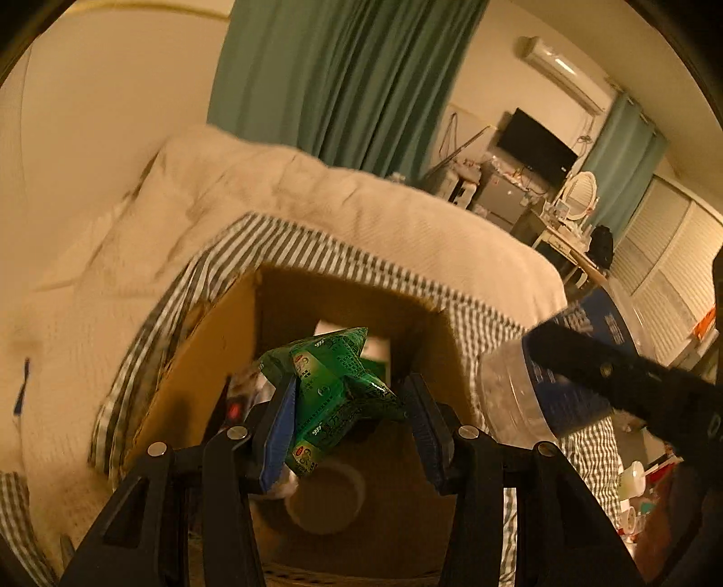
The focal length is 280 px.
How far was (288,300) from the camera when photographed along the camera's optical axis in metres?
0.30

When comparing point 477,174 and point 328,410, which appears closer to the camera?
point 328,410

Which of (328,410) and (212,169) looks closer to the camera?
(328,410)

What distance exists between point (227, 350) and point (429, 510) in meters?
0.24

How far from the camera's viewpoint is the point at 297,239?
50.4cm

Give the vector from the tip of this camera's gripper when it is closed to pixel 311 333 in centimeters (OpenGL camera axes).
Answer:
(-4.6, 0.7, -19.3)

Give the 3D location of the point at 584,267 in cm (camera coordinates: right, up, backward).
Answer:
(153.7, 27.6, -134.0)

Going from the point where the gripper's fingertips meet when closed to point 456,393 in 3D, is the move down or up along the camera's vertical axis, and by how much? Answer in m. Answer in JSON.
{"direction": "down", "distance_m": 0.038}

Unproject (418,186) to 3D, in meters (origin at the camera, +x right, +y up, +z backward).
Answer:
(0.559, 1.022, -2.117)

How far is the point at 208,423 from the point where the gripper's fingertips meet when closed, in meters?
0.17

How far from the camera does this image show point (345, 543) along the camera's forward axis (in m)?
0.19

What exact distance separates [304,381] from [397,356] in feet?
0.75

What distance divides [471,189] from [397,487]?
6.475 feet

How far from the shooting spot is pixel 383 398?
0.378 feet

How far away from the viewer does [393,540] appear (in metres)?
0.20

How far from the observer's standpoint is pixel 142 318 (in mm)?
248

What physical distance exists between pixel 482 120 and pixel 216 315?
7.851 ft

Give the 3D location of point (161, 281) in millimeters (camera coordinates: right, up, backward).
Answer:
(-252, 38, -308)

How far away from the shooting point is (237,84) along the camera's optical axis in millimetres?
788

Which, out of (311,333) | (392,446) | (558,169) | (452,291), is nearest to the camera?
(392,446)

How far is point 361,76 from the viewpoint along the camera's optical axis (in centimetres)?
167.3

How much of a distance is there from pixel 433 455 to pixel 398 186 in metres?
0.78

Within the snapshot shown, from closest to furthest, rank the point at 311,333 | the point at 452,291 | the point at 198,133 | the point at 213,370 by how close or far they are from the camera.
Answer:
the point at 213,370, the point at 311,333, the point at 452,291, the point at 198,133

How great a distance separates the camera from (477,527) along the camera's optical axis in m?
0.04

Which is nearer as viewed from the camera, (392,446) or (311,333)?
(392,446)

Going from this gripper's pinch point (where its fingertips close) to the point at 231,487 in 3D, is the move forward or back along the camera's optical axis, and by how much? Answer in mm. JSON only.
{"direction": "back", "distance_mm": 77}

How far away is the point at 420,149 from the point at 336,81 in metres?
0.91
